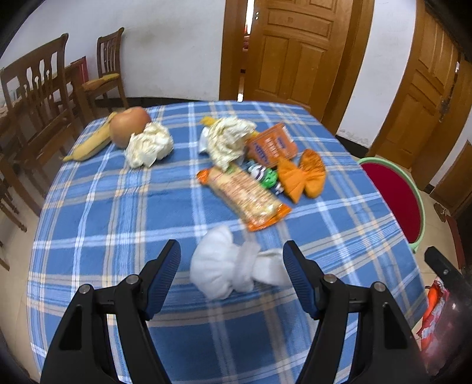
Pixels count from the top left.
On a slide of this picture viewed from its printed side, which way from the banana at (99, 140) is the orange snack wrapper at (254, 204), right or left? right
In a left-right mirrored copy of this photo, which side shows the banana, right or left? right
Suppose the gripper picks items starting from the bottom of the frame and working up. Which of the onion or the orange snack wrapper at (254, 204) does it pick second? the onion
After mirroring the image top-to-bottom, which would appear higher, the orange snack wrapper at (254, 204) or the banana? the orange snack wrapper
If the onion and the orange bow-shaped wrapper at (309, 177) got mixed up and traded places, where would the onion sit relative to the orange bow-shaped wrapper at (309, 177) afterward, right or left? right
